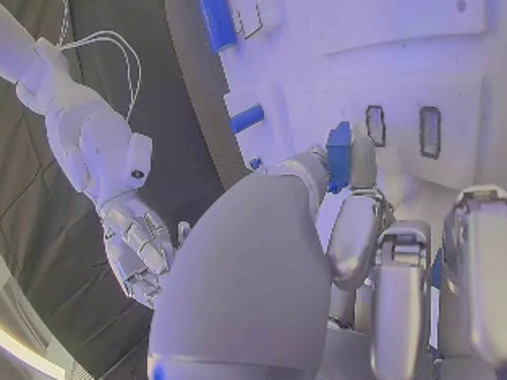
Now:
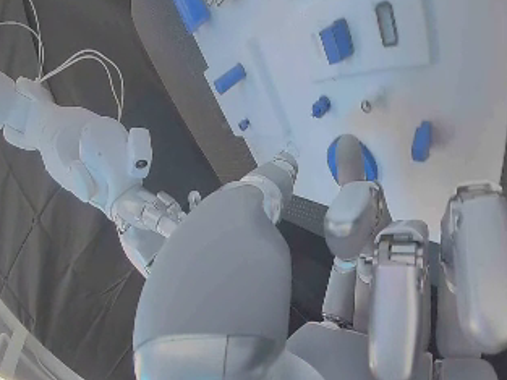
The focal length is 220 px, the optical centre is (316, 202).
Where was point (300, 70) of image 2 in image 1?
[323, 137]
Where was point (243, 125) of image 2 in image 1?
[255, 164]
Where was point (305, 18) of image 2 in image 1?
[337, 88]
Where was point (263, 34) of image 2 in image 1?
[289, 85]
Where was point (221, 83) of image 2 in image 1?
[237, 121]
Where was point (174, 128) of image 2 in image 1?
[191, 128]
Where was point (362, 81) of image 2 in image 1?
[388, 176]
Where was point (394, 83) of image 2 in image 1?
[423, 192]
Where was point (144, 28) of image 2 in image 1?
[176, 26]
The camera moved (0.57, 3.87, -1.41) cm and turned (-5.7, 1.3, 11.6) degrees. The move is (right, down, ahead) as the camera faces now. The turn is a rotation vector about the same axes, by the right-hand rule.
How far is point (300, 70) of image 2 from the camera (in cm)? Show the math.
In image 1: (323, 137)
Lens distortion: too large to triangulate
Estimated depth ≈ 19.8 cm
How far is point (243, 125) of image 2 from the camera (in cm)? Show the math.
In image 1: (255, 164)
Lens distortion: too large to triangulate
Estimated depth ≈ 29.7 cm
